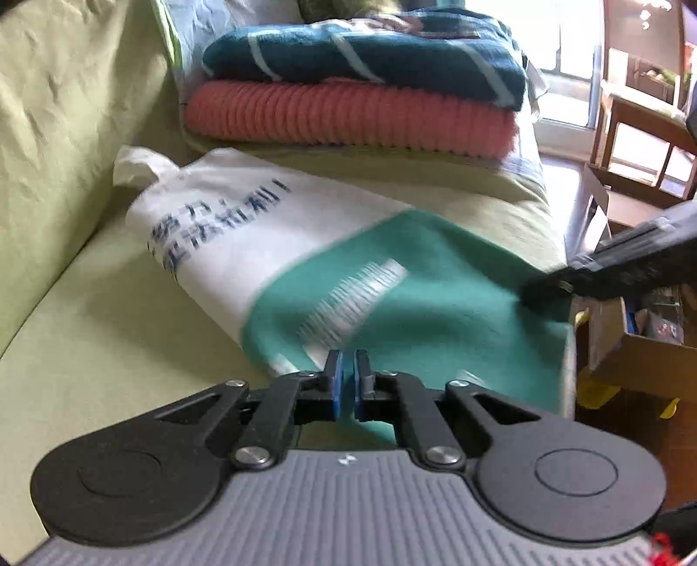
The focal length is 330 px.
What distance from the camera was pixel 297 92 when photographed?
38.1cm

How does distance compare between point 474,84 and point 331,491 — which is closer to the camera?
point 331,491

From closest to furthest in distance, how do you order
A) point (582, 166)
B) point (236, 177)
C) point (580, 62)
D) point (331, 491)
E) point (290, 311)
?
point (331, 491) → point (290, 311) → point (236, 177) → point (582, 166) → point (580, 62)

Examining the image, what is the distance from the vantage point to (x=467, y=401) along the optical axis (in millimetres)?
82

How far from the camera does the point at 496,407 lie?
0.08 meters

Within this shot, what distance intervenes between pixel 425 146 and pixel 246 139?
0.27m

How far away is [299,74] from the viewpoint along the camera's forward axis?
0.37 metres

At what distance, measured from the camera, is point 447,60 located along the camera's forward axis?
280mm

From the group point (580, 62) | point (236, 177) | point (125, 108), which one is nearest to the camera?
point (236, 177)

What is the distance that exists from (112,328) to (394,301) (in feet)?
0.73

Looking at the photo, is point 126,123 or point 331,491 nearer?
point 331,491

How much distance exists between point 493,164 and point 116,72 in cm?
55.2

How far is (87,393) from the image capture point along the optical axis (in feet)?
0.55

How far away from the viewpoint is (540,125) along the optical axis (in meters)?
1.18

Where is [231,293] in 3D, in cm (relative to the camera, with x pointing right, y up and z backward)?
(-7.1, -0.5, -18.7)

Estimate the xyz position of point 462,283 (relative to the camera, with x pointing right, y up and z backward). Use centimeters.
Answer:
(7.2, 0.1, -20.1)

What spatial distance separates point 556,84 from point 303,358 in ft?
9.18

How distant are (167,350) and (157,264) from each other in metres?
0.12

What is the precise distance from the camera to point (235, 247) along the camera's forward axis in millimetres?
211

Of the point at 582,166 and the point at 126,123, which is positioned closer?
the point at 126,123

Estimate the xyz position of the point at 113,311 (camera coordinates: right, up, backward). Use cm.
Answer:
(-20.4, -2.3, -22.8)

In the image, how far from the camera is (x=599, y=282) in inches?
5.15

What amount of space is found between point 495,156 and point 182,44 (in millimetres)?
520
